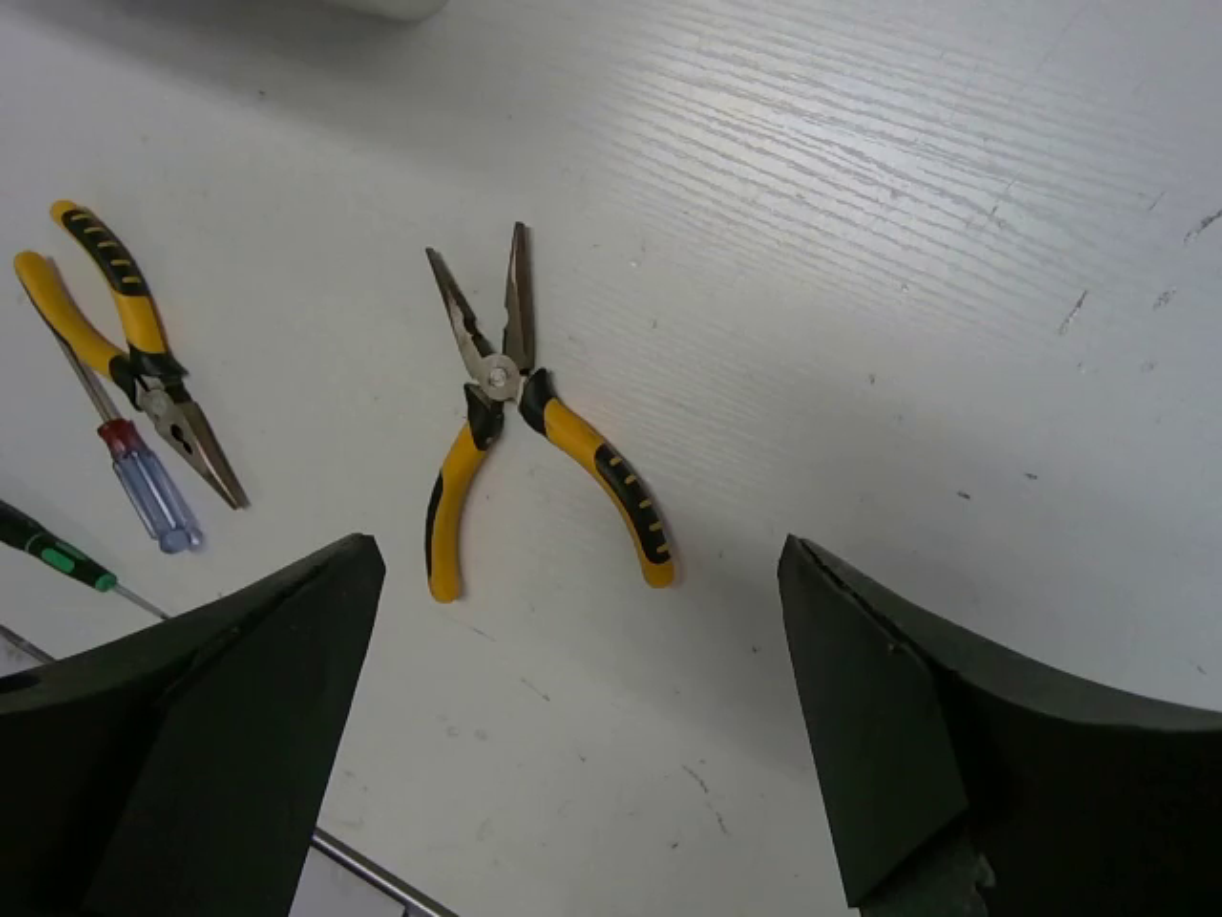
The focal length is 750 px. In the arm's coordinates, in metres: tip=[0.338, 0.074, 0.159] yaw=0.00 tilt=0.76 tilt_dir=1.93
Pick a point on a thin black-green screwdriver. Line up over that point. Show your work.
Thin black-green screwdriver: at (23, 533)
Where the gripper would land: (717, 446)
Error right in the picture ~ -0.382 m
Error up in the picture ~ -0.070 m
Picture right, in the arm's axes = (cos(yaw), sin(yaw)) = (cos(0.00), sin(0.00)) = (1.000, 0.000)
Picture up, in the arm's axes = (-sin(yaw), cos(yaw)) = (0.000, 1.000)
Move = error right * picture right + error up * picture up = -0.382 * (1.000, 0.000) + (-0.070) * (0.000, 1.000) = (-0.382, -0.070) m
Target = tip + move = (0.338, 0.074) + (-0.382, -0.070) = (-0.044, 0.004) m
Distance to move = sqrt((-0.382)**2 + (-0.070)**2) = 0.388 m
Already lined up (within 0.02 m)? 0.388 >= 0.02, so no
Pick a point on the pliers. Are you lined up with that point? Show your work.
Pliers: at (506, 377)
Where the gripper would land: (717, 446)
Error right in the picture ~ -0.084 m
Error up in the picture ~ 0.025 m
Picture right, in the arm's axes = (cos(yaw), sin(yaw)) = (cos(0.00), sin(0.00)) = (1.000, 0.000)
Picture up, in the arm's axes = (-sin(yaw), cos(yaw)) = (0.000, 1.000)
Move = error right * picture right + error up * picture up = -0.084 * (1.000, 0.000) + 0.025 * (0.000, 1.000) = (-0.084, 0.025) m
Target = tip + move = (0.338, 0.074) + (-0.084, 0.025) = (0.254, 0.099) m
Distance to move = sqrt((-0.084)**2 + 0.025**2) = 0.088 m
Lined up (within 0.02 m)? 0.088 >= 0.02, so no
